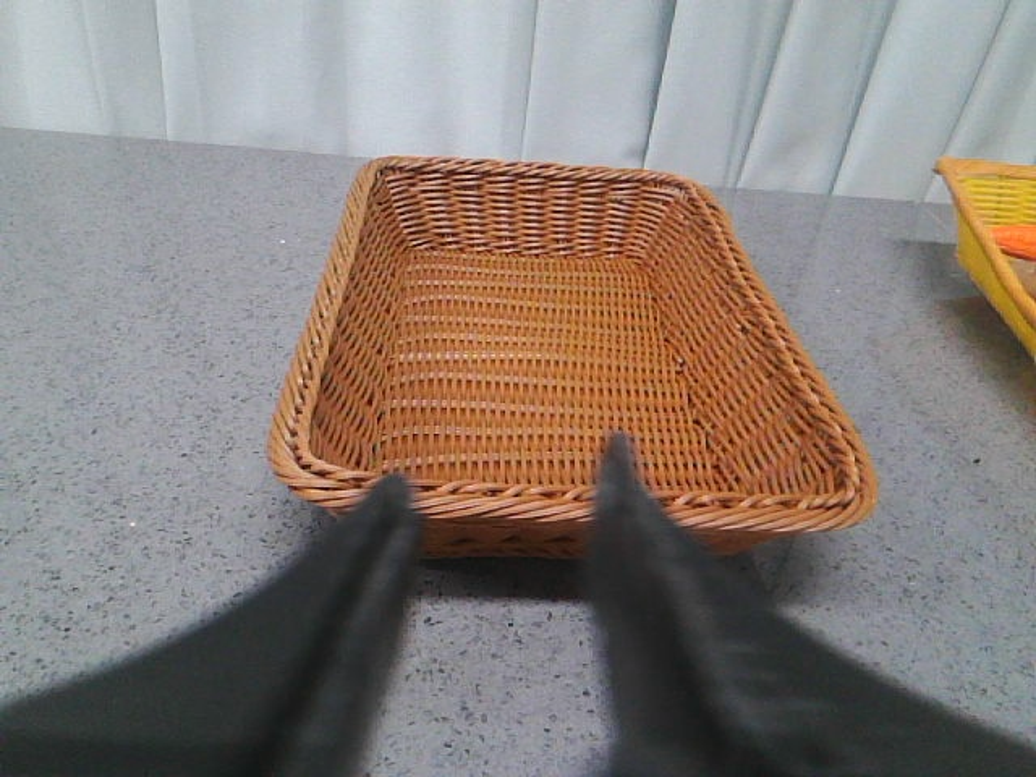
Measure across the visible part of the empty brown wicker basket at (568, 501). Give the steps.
Real span ≈ 24.2 cm
Edges: (296, 352), (815, 367)
Span in the image = √((815 - 296)² + (367 - 352)²) = 519 px
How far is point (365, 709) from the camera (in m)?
0.085
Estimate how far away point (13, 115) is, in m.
0.696
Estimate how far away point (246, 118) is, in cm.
70.4
